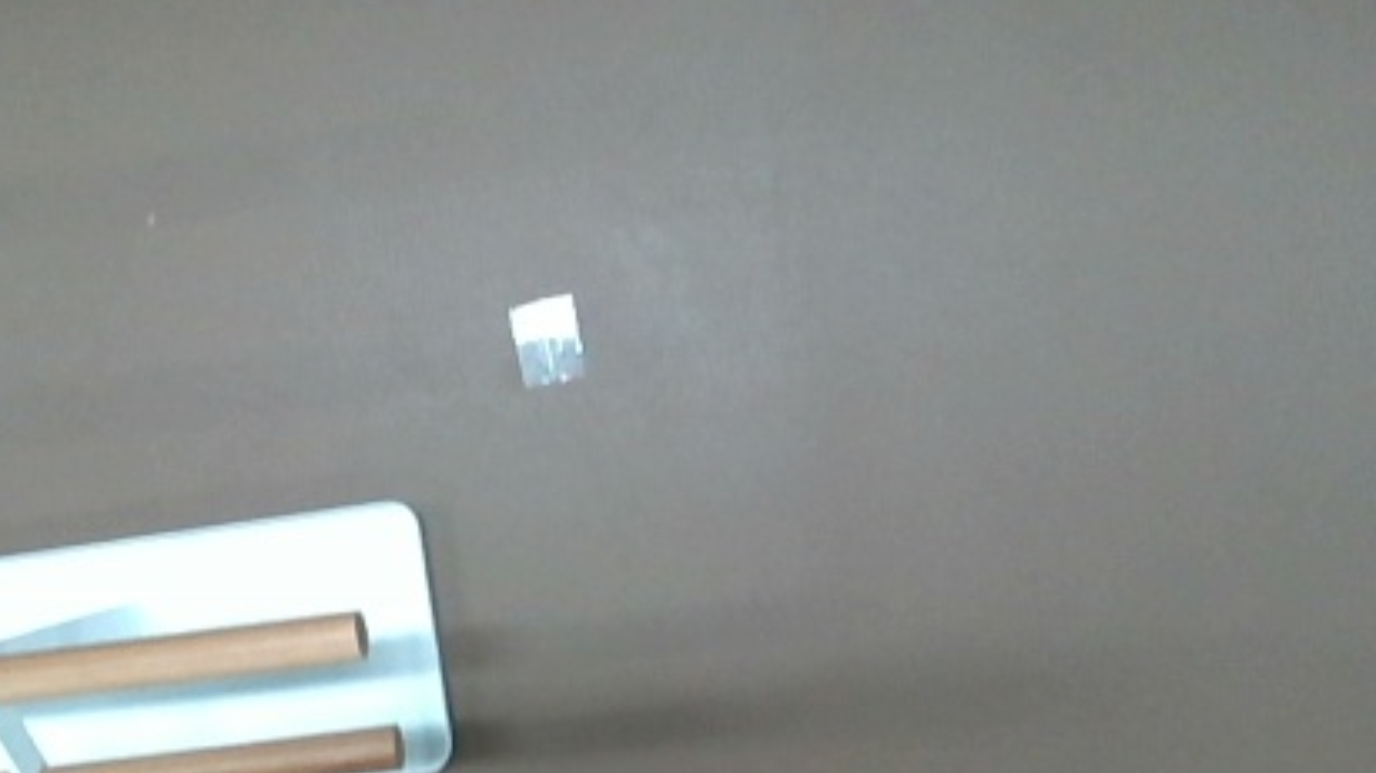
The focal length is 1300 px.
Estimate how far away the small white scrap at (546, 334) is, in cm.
49.3
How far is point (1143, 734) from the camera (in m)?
0.48
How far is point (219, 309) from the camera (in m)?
0.50
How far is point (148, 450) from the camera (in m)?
0.51
